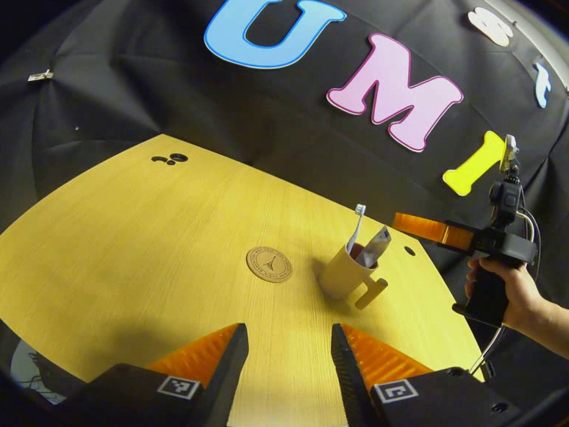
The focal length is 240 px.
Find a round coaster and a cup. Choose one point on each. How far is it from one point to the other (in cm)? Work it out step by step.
Round coaster: pixel (269, 263), depth ≈ 42.6 cm
Cup: pixel (345, 274), depth ≈ 39.5 cm
Difference in the image plane ≈ 13.7 cm
Depth difference = 42.6 - 39.5 = 3.1 cm
Distance = sqrt(difference in the image plane^2 + depth difference^2) = sqrt(13.7^2 + 3.1^2) = 14.0 cm
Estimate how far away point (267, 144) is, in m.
0.663
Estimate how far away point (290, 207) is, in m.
0.635
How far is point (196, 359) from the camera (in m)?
0.094
